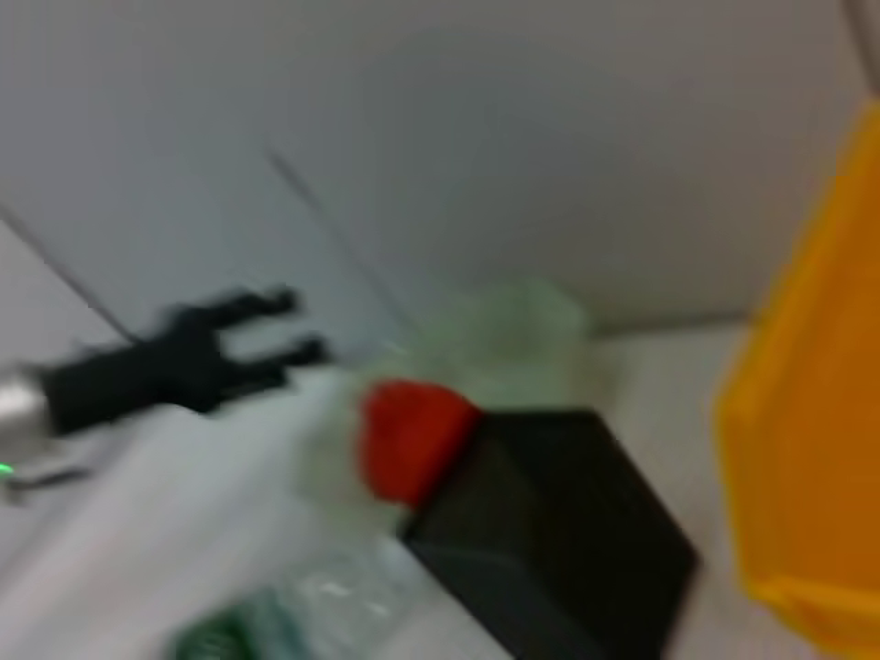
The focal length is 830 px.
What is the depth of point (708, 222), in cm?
46.3
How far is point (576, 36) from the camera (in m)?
0.427
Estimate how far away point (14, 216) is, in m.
0.846
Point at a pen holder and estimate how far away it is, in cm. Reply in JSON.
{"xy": [565, 535], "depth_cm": 32.7}
